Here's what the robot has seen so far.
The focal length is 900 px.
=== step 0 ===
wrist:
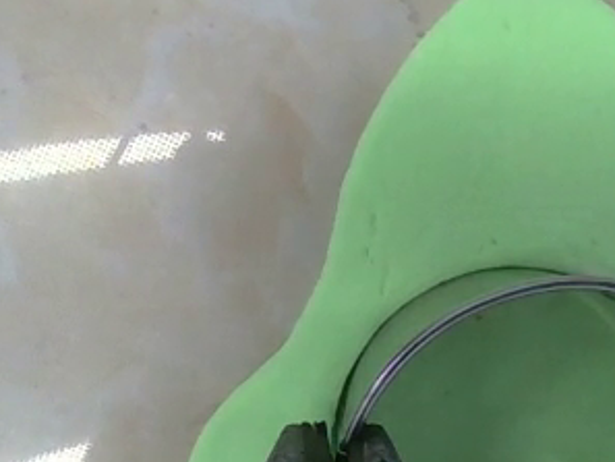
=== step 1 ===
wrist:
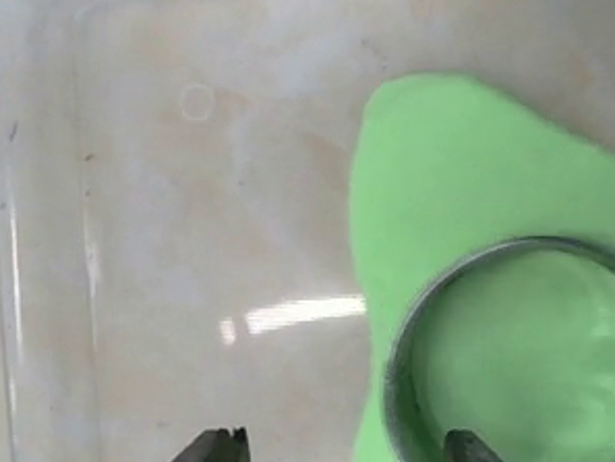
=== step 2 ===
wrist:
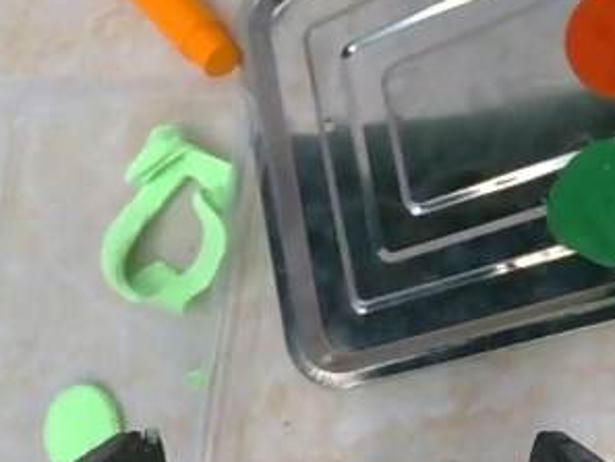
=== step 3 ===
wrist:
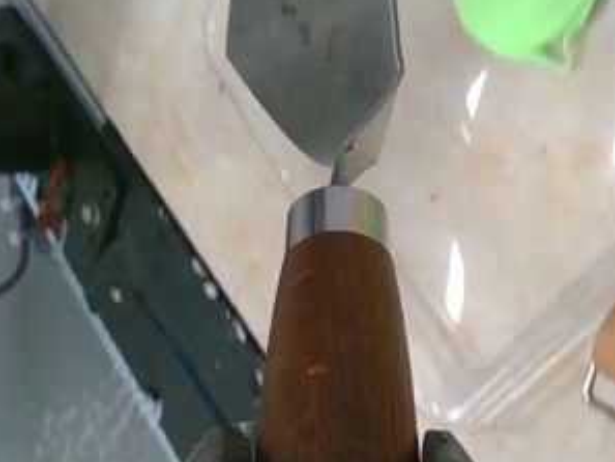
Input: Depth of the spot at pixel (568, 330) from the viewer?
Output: 32.7 centimeters
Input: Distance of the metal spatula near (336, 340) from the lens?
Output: 13.5 centimeters
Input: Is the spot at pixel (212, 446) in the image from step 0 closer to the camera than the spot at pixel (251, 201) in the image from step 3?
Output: yes
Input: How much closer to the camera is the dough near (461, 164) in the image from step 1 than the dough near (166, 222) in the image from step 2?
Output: 34.9 centimeters
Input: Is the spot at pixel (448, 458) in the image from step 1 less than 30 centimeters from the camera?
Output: yes
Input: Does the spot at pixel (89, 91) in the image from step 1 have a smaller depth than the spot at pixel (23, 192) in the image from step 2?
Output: yes
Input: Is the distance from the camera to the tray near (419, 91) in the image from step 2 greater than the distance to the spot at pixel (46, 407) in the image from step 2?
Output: no
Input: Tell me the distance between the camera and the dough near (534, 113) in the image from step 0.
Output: 15.9 centimeters
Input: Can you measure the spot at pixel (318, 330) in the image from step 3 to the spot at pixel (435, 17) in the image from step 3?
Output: 25.1 centimeters
